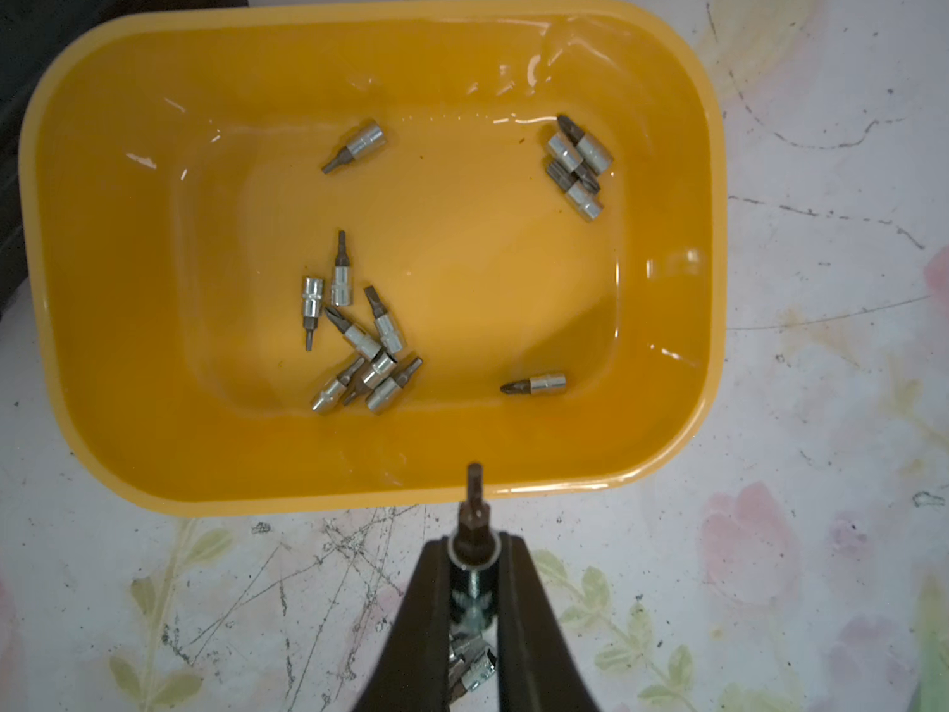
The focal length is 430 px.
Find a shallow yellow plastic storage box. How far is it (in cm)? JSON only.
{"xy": [191, 117], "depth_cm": 18.6}
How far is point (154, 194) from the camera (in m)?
0.19
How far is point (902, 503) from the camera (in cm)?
23.4
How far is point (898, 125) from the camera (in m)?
0.22
